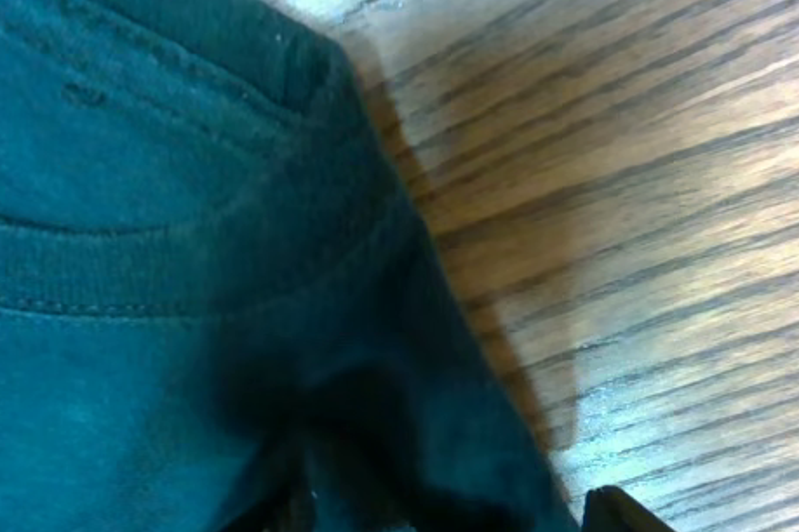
The in-plane displacement between the gripper axis and the cloth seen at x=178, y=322 amounts to 1.7 in to the left and 1.2 in up.
The cloth has a depth from the camera of 3.6 in.
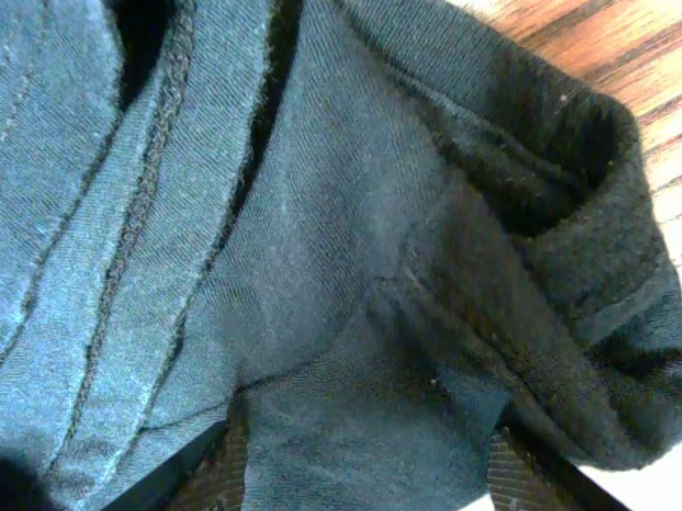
The in-plane displacement between the gripper axis and the cloth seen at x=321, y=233 amounts to 0.3 in to the left and 1.7 in up.
The cloth has a depth from the camera of 3.2 in.
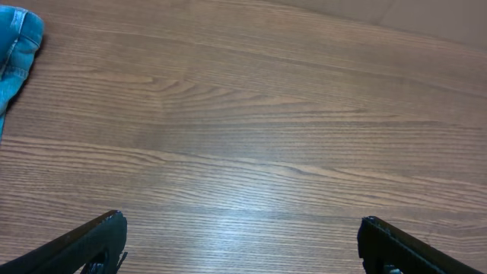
The in-plane displacement between the gripper axis and the cloth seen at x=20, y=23 amounts to 11.6 in to the left and 2.5 in up.
The cloth has a depth from the camera of 12.8 in.
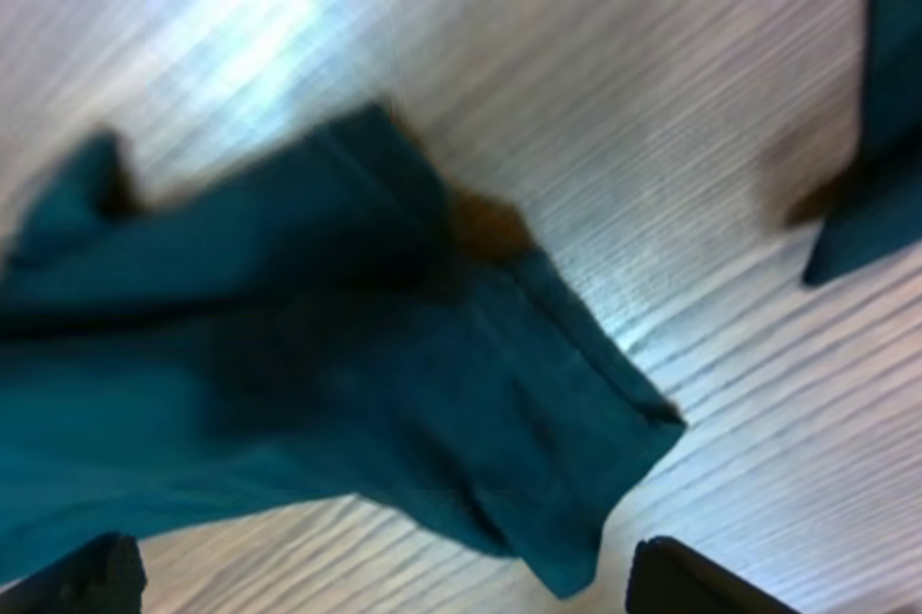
The cloth seen at x=247, y=352 has a depth from the camera of 8.1 in.
